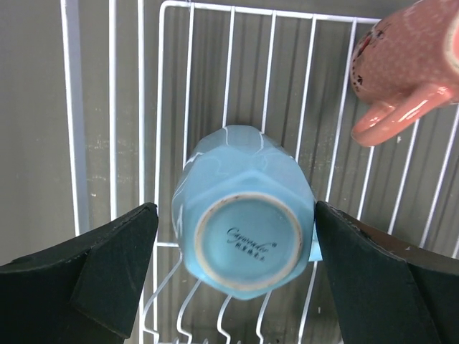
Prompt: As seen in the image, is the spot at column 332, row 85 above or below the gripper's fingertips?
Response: above

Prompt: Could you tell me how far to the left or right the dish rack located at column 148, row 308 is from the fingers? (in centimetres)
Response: left 8.6 cm

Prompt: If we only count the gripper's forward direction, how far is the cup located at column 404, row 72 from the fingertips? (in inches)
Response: 2.3 in

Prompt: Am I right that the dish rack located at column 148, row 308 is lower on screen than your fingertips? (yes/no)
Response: yes

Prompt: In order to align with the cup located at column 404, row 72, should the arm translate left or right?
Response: right

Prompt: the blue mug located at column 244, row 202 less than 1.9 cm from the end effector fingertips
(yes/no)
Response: no

